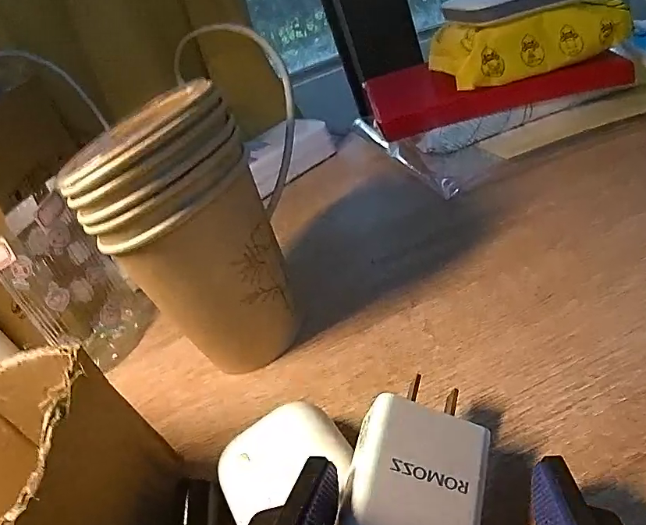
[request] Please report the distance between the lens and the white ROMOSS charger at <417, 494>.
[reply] The camera's distance to the white ROMOSS charger at <417, 494> comes out to 10.6 centimeters.
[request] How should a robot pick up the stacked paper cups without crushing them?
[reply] Grip gently around the sides.
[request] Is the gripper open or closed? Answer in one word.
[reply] Open
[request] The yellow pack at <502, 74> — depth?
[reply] Measured from the camera, the yellow pack at <502, 74> is 26.9 centimeters away.
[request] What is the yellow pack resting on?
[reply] The yellow pack is on top of a red box.
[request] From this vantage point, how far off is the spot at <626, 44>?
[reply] Relative to the camera, the spot at <626, 44> sits at a depth of 28.0 centimeters.
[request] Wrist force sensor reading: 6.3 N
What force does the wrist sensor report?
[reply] The wrist sensor reports a force of 6.3 N.
